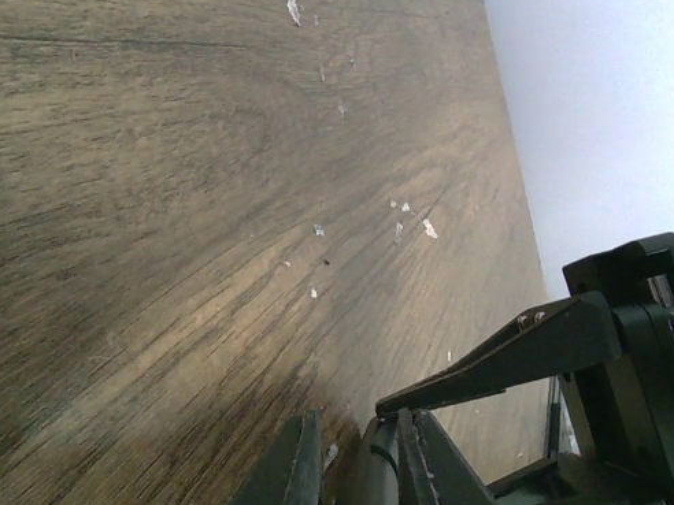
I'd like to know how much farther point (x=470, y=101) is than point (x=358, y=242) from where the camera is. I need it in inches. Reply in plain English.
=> 9.6 inches behind.
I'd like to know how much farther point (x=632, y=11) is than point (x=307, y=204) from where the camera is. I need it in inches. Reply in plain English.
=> 16.5 inches behind.
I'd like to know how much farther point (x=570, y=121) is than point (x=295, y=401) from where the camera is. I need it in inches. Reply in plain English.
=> 20.0 inches behind.
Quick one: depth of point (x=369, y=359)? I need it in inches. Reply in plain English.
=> It's roughly 8.2 inches from the lens.
